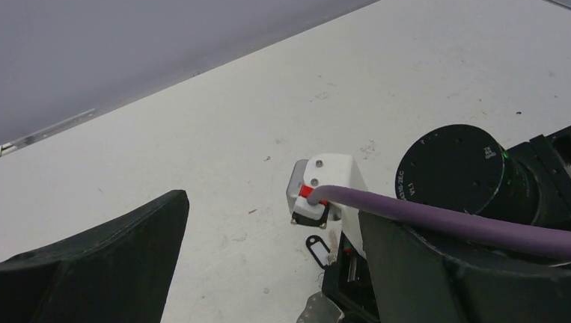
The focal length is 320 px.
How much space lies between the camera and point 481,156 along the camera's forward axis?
150 millimetres

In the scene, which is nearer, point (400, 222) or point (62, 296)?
point (62, 296)

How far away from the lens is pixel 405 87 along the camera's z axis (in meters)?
0.556

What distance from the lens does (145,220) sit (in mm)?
105

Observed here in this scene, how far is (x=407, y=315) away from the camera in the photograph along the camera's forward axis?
0.091 meters

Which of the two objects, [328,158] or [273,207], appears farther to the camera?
[273,207]

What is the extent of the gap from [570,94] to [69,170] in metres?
0.818

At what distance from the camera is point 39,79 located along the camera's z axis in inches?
22.83

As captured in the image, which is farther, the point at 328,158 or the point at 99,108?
the point at 99,108

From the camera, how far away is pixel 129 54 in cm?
62.4

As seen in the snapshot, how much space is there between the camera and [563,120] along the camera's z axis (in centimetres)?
46.4

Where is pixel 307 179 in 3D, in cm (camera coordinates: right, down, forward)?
(1.6, 1.3, 23.2)

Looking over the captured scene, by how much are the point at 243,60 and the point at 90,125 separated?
32.6 centimetres

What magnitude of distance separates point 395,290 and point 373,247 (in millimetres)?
26

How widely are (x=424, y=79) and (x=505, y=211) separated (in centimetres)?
46.9

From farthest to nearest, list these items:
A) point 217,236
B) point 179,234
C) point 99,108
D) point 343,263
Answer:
point 99,108
point 217,236
point 343,263
point 179,234

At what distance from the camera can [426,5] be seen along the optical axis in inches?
27.85

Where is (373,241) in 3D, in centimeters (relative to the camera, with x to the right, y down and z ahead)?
(3.4, 3.1, 12.5)

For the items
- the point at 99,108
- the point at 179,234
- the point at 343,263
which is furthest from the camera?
the point at 99,108

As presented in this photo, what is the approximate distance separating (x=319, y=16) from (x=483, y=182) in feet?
2.303

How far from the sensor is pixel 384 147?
18.97 inches

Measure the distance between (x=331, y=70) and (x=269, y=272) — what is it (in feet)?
1.289

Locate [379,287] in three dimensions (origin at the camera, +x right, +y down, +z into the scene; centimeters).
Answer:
(3.4, 4.5, 11.6)
